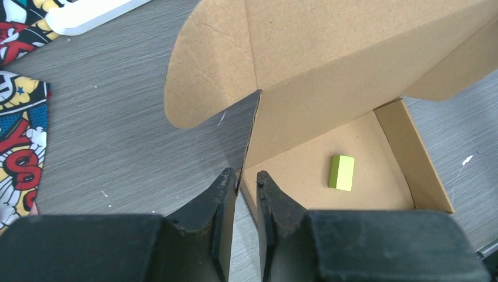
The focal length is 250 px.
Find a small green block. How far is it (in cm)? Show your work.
Location: (343, 161)
Opposite edges: (339, 189), (344, 156)
Span in the image = √((344 − 339)² + (189 − 156)²) = 33 px
Physical span ≈ 5.0 cm
Depth = focal length × physical span ÷ span in the image = 250 × 5.0 ÷ 33 = 37.9 cm
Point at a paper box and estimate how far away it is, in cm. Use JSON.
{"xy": [334, 56], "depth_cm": 14.2}
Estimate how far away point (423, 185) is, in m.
0.405
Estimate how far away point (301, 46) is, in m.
0.130
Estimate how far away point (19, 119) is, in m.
0.317
